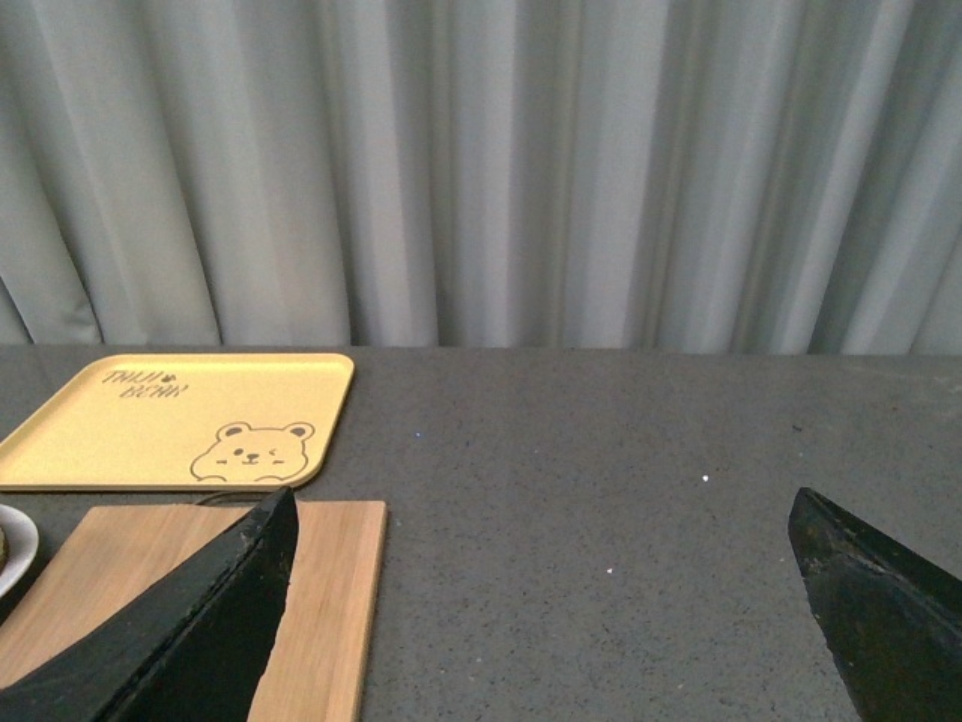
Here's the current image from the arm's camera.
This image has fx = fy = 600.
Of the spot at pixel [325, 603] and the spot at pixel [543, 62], the spot at pixel [325, 603] is lower.
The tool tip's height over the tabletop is 28.2cm.
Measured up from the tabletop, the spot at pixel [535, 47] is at 33.4cm.
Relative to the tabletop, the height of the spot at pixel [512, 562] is 0.0cm.
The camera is 35.1cm above the tabletop.
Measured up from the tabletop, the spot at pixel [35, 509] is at 0.0cm.
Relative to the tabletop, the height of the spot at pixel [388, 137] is 25.1cm.
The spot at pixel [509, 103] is 28.3cm above the tabletop.
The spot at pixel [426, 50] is 33.2cm above the tabletop.
